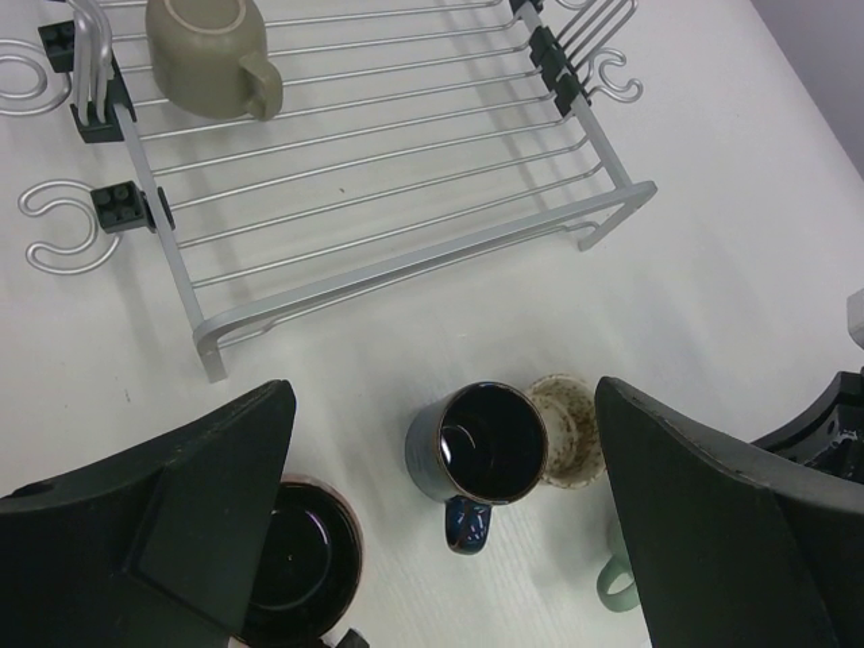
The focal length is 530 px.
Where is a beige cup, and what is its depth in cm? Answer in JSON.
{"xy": [213, 70], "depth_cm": 28.2}
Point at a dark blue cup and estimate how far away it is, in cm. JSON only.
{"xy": [478, 444], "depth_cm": 31.7}
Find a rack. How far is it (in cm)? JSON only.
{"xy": [475, 158], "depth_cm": 42.6}
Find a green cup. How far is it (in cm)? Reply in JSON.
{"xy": [625, 600], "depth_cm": 32.0}
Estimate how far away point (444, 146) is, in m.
0.419
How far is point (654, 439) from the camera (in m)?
0.107
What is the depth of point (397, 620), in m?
0.305
